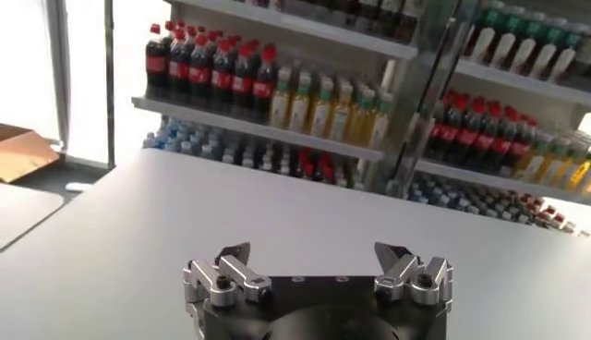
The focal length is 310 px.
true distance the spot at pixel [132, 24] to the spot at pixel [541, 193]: 195.1 cm.
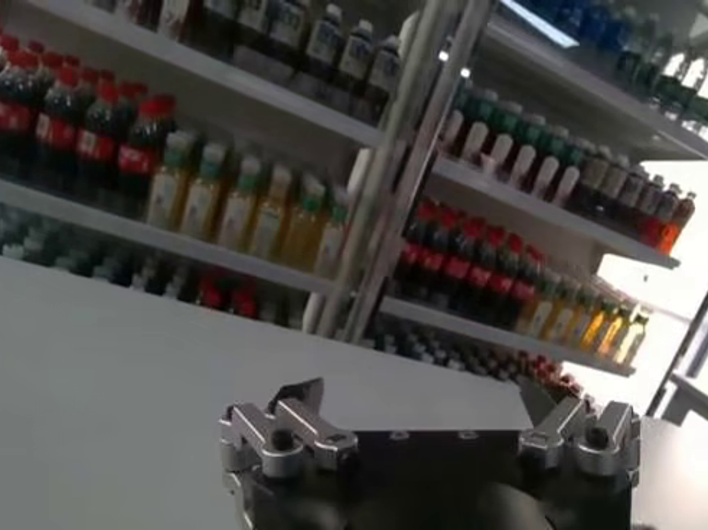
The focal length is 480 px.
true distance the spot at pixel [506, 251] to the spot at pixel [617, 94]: 50.3 cm.
